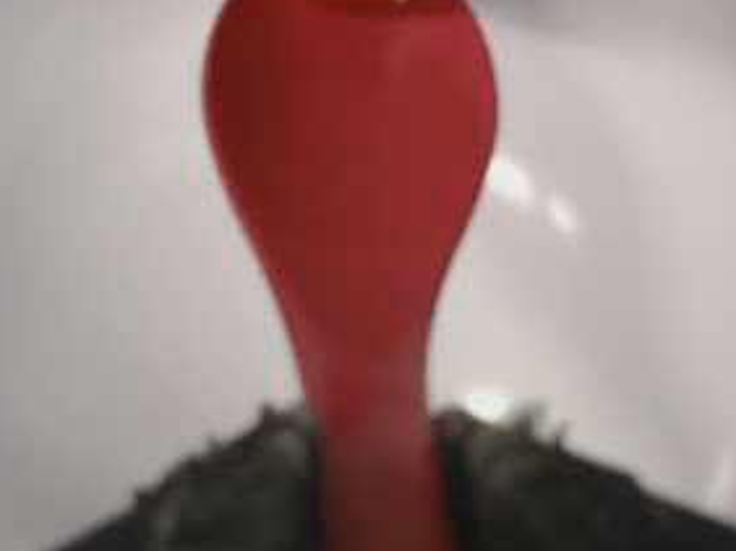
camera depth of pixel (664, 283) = 26.4 cm
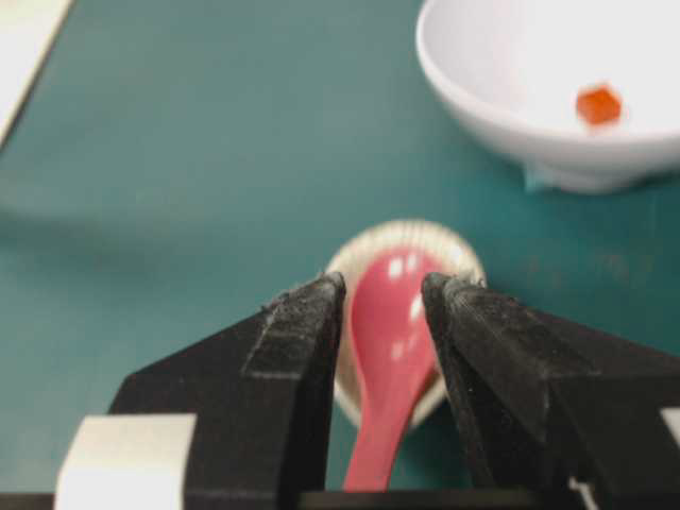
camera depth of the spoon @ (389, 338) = 25.9 cm
